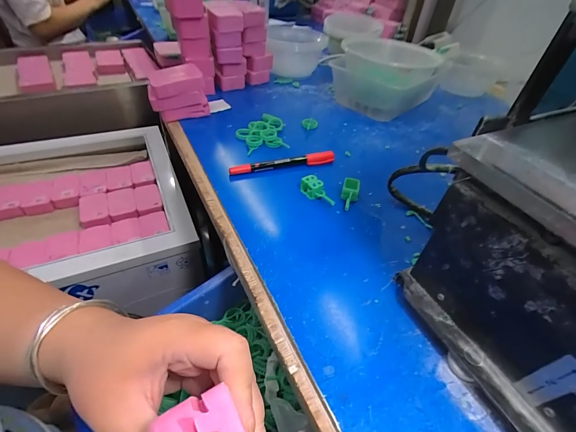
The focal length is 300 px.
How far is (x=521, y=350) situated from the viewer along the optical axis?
0.188 meters

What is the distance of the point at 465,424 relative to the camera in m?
0.195

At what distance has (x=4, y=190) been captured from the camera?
549 mm

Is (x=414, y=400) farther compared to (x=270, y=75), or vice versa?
(x=270, y=75)

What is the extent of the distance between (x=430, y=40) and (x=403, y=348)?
2.531 ft

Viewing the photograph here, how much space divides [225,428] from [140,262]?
39.9 centimetres

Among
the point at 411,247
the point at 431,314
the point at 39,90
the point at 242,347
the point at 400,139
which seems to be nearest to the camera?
the point at 242,347

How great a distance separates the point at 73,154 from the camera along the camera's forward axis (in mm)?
665

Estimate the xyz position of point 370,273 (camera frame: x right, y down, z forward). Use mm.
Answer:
(75, 53, 277)

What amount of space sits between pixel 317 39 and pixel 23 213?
639 millimetres

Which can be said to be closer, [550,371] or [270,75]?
[550,371]

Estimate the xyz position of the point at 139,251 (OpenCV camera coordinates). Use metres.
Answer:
(-0.227, 0.054, 0.464)

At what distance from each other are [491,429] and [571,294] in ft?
0.352

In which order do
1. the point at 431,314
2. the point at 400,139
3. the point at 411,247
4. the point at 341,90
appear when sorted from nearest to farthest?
the point at 431,314 < the point at 411,247 < the point at 400,139 < the point at 341,90

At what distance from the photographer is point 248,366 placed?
0.157m

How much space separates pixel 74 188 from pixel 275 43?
1.522ft

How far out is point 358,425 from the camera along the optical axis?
18.9 cm

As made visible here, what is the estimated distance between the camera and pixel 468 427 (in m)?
0.194

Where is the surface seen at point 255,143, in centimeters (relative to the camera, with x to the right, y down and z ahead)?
(-4.5, -10.0, 41.5)

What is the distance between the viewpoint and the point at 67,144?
672 mm

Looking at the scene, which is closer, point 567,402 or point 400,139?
point 567,402

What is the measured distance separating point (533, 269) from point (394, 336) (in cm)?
10.8

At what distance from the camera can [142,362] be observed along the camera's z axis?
161mm
